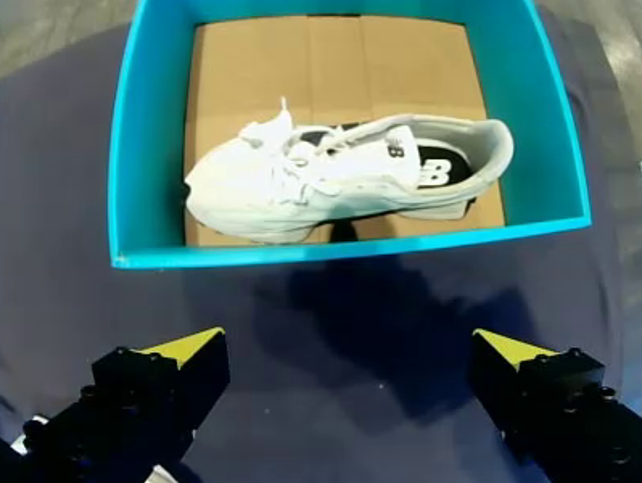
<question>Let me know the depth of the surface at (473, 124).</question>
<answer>25.0 centimeters.</answer>
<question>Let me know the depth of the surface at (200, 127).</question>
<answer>34.1 centimeters.</answer>
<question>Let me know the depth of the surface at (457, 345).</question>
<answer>34.7 centimeters.</answer>
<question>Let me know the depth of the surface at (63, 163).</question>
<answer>34.3 centimeters.</answer>
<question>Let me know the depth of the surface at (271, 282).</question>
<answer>34.4 centimeters.</answer>
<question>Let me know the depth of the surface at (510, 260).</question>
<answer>35.1 centimeters.</answer>
